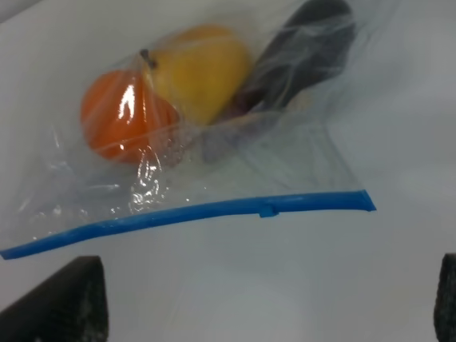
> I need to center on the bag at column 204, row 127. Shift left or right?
left
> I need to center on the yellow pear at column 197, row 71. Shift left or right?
left
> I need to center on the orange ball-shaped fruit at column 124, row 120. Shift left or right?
left
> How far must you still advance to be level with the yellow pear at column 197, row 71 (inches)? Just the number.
8.2
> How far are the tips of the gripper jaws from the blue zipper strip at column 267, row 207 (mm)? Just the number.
186
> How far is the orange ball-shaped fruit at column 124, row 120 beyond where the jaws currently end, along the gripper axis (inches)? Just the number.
9.1
